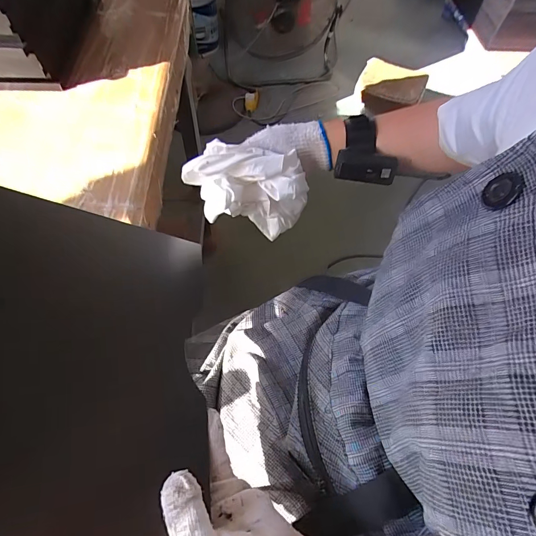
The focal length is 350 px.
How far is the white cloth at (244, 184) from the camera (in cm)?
43.9
